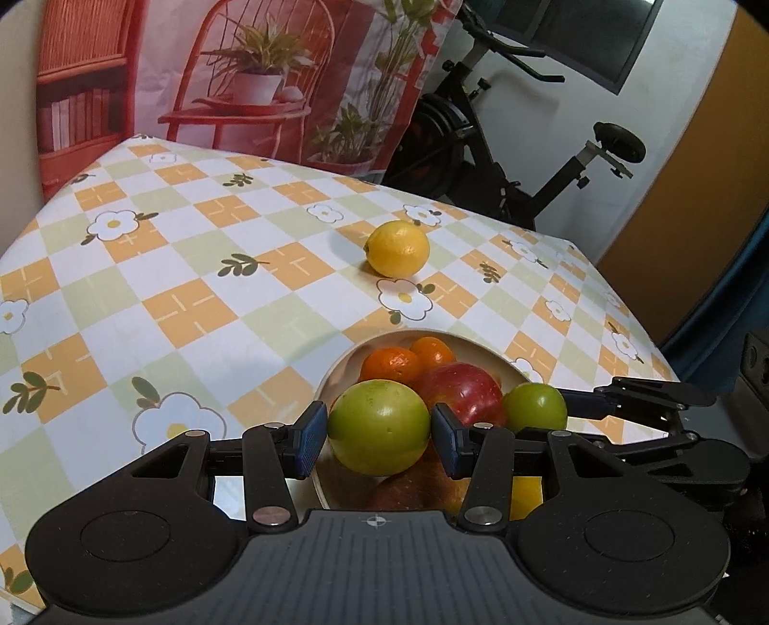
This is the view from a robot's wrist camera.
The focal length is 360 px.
To grasp the lemon, the gripper must open about 6.2 centimetres.
The straight-line distance between the checked flower cloth at [192, 298] and the yellow-green apple at [380, 426] is 19.1 centimetres.
Ranking the exercise bike and the beige bowl by depth, the farther comes out as the exercise bike.
